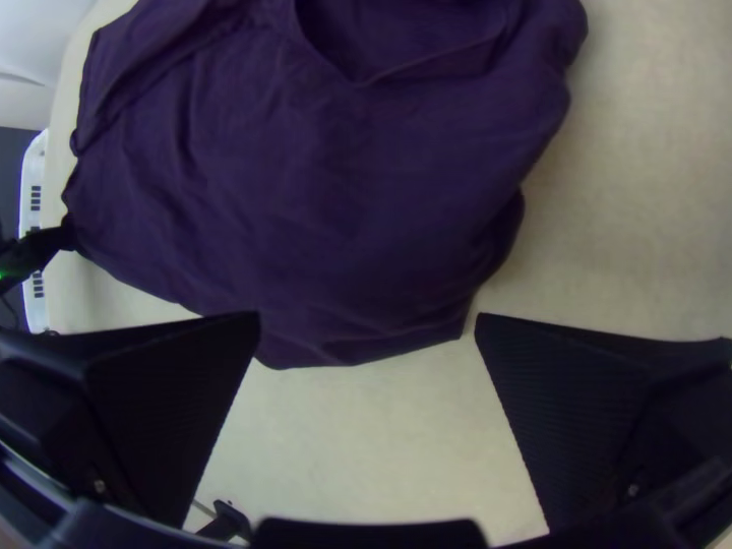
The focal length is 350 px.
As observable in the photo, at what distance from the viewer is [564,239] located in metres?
0.141

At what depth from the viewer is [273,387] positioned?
22.5 centimetres

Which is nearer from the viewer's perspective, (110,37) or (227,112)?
(227,112)

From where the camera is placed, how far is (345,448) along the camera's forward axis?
20.7cm

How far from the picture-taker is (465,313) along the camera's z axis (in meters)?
0.161

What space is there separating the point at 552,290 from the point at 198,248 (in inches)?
8.68

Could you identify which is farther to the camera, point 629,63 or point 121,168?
point 121,168

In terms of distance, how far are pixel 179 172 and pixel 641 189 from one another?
0.951 ft

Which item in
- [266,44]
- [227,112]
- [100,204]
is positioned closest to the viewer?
[266,44]

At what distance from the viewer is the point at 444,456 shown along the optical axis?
0.179m

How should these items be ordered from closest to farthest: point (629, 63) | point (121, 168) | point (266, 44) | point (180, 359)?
1. point (180, 359)
2. point (629, 63)
3. point (266, 44)
4. point (121, 168)

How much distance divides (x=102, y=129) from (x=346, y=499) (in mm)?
436

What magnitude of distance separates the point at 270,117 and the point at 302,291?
0.105 meters

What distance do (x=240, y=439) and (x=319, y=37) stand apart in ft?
0.952

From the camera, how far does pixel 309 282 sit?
0.173m

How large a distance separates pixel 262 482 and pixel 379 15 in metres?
0.341

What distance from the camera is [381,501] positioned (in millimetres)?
203

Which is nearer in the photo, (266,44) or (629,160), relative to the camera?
(629,160)

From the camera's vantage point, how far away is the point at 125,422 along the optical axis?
0.163ft

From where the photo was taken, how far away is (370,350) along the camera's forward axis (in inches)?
6.92

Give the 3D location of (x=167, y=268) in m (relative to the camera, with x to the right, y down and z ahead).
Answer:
(-0.153, 0.000, 0.238)

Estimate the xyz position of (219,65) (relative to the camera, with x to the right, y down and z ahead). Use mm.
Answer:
(-110, -150, 206)

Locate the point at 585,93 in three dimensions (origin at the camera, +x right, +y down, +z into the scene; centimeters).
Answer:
(10.4, -8.3, 12.5)
